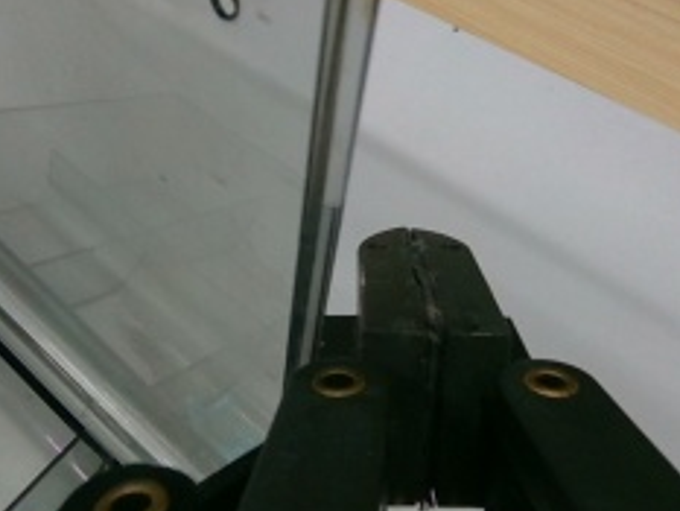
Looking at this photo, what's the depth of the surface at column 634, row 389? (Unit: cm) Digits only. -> 17.8
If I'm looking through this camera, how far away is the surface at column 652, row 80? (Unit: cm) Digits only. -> 25.8
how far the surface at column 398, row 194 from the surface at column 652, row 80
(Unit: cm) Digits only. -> 12.9
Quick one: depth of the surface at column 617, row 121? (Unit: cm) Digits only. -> 22.1
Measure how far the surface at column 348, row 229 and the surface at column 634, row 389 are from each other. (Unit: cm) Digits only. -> 9.8
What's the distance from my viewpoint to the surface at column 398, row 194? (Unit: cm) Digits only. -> 21.4
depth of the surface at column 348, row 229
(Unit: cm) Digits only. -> 20.9
